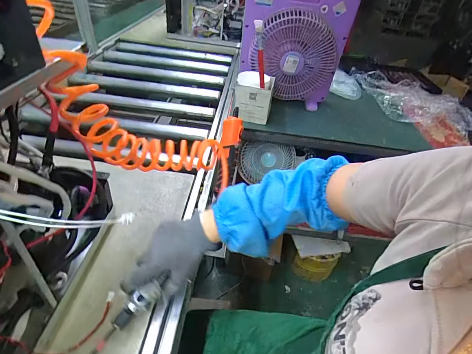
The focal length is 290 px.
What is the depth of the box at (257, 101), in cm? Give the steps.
Endpoints: (257, 71), (248, 122)
True size ≈ 15.8 cm
Size in the image = √((257 − 248)² + (122 − 71)²) = 52 px
Depth = focal length × true size / size in the image = 290 × 15.8 / 52 = 88.1 cm
